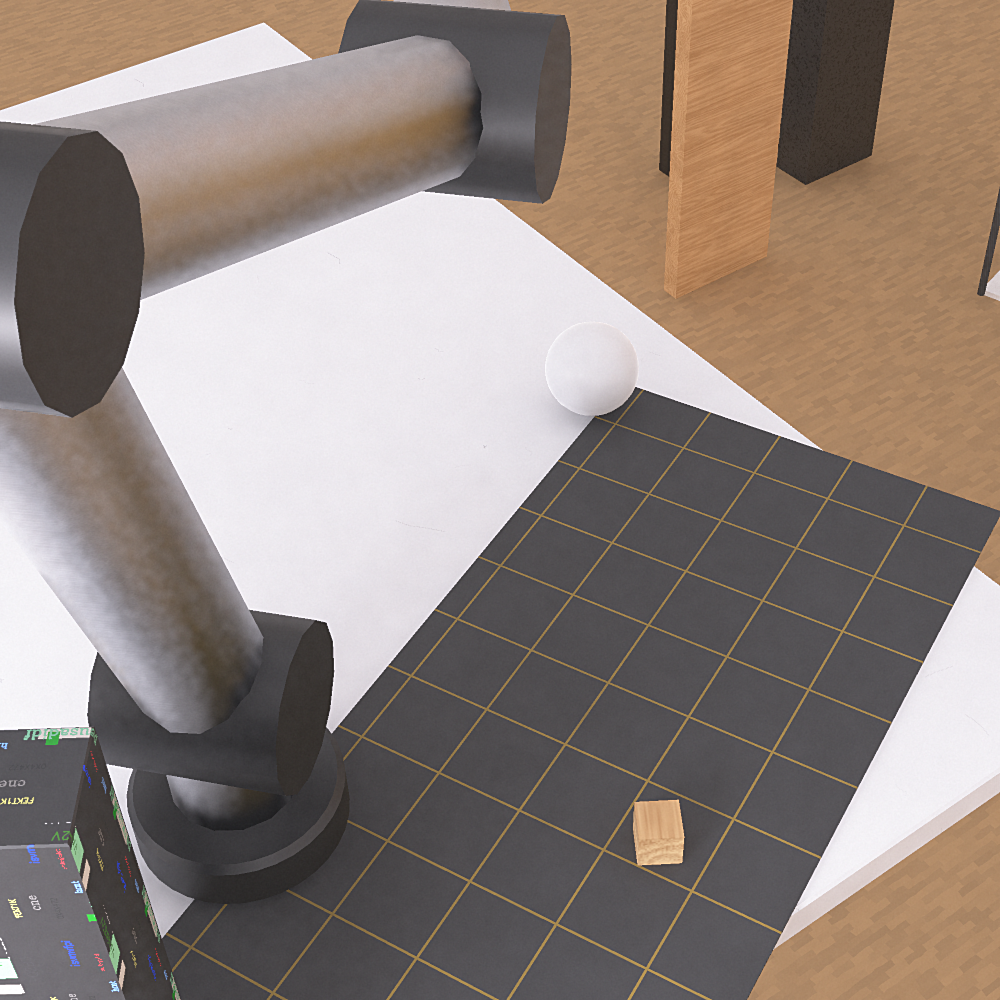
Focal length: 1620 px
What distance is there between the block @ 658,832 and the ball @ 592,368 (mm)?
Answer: about 365 mm
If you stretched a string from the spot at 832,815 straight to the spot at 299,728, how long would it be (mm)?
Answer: about 306 mm
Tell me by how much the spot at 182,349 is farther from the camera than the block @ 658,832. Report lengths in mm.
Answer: about 366 mm
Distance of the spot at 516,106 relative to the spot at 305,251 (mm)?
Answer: about 593 mm
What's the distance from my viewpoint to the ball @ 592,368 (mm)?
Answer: about 1119 mm
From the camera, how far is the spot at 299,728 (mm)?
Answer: about 830 mm
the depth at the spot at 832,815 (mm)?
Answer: about 909 mm
